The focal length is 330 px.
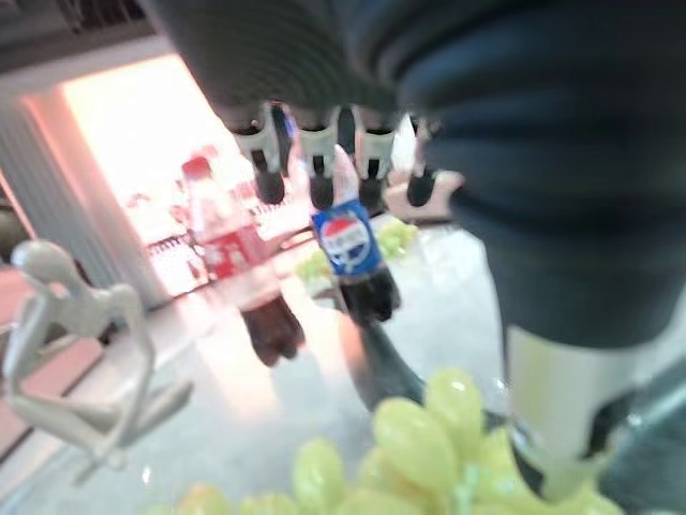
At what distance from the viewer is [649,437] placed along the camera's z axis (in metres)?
0.153

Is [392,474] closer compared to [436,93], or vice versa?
[436,93]

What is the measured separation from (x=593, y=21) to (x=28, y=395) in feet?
1.379

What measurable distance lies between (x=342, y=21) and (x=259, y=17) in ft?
0.058

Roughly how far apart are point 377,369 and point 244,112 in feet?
0.806

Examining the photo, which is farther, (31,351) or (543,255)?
(31,351)

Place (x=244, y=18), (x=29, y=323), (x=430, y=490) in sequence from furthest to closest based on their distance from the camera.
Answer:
(x=29, y=323) > (x=430, y=490) > (x=244, y=18)

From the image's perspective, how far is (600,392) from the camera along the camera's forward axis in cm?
6.1

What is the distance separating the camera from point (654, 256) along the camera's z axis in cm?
4.6

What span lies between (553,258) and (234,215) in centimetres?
33.4

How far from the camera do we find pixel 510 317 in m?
0.066

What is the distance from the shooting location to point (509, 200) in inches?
2.09

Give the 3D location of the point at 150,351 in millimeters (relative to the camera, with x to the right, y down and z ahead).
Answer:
(-208, 77, 355)

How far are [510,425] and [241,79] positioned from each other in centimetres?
10.9

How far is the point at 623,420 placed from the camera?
66 mm

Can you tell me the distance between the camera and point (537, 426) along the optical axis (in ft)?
0.241

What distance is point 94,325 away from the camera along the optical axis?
1.089 ft

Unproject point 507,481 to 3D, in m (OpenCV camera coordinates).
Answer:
(0.052, 0.068, 0.112)

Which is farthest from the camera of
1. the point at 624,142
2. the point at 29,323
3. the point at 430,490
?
the point at 29,323

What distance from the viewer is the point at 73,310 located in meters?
0.316

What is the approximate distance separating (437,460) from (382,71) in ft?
0.386

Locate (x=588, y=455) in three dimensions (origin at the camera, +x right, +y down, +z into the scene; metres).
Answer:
(0.052, 0.039, 0.073)

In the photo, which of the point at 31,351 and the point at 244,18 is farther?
the point at 31,351
